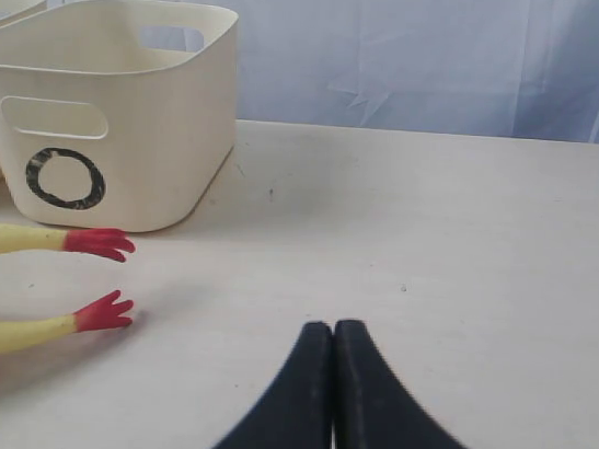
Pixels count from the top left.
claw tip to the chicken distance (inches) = 11.1
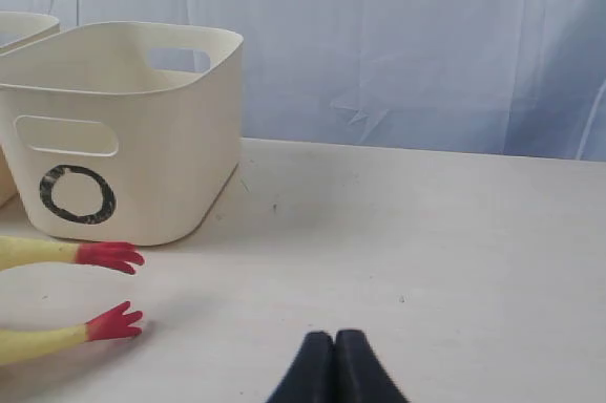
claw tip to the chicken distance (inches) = 11.2
